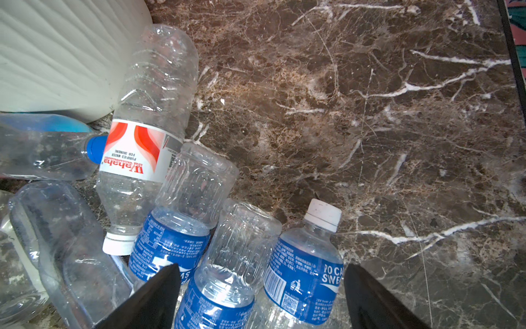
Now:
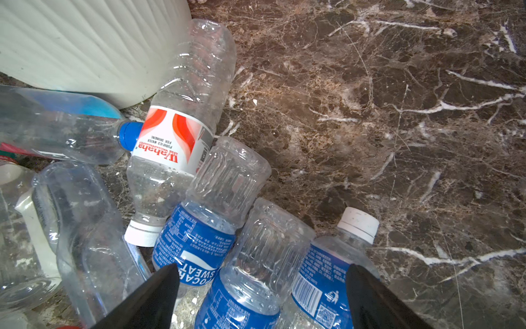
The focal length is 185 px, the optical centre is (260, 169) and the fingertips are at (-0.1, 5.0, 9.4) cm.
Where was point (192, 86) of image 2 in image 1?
[150, 95]
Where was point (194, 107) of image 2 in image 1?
[155, 116]
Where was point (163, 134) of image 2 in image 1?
[126, 147]
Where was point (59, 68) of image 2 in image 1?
[16, 92]
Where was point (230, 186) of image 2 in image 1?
[195, 191]
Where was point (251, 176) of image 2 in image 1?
[215, 180]
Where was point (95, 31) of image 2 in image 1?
[44, 52]
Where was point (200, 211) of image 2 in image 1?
[168, 218]
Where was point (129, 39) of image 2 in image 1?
[81, 55]
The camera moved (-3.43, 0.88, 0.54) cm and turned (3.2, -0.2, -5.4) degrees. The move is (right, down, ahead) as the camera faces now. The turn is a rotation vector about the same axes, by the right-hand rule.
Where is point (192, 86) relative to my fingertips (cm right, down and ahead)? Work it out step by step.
Same point in image 1: (150, 95)
Lens distortion: small
With the camera's turn undone = (150, 95) rotated by (-3.2, 0.2, 5.4) degrees = (160, 97)
Disparity in x = 160 - 192 = -32 px
Pixels from centre = 160 - 260 = -100 px
Depth = (focal length × move right - pixels from centre × move ahead) / disparity = (185 × (-3.43) - (-100) × 0.54) / (-32) = (-634.55 - (-54)) / (-32) = -580.55 / (-32) = 18.1 cm
Right of the camera ≈ -6.8 cm
Down from the camera ≈ -7.7 cm
Offset = (right, down, depth) - fingertips = (-6.8, -7.7, 18.1) - (-0.1, 5.0, 9.4) = (-6.7, -12.7, 8.7) cm
Between the fingers? no
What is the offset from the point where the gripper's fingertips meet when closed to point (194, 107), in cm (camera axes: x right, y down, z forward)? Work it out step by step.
Same point in image 1: (155, 116)
Lens distortion: small
With the camera's turn undone = (155, 116) rotated by (-3.2, 0.2, 5.4) degrees = (162, 118)
Disparity in x = 162 - 194 = -32 px
Pixels from centre = 162 - 260 = -98 px
Depth = (focal length × move right - pixels from centre × move ahead) / disparity = (185 × (-3.43) - (-98) × 0.54) / (-32) = (-634.55 - (-52.92)) / (-32) = -581.63 / (-32) = 18.2 cm
Right of the camera ≈ -6.5 cm
Down from the camera ≈ -5.7 cm
Offset = (right, down, depth) - fingertips = (-6.5, -5.7, 18.2) - (-0.1, 5.0, 9.4) = (-6.4, -10.7, 8.8) cm
Between the fingers? no
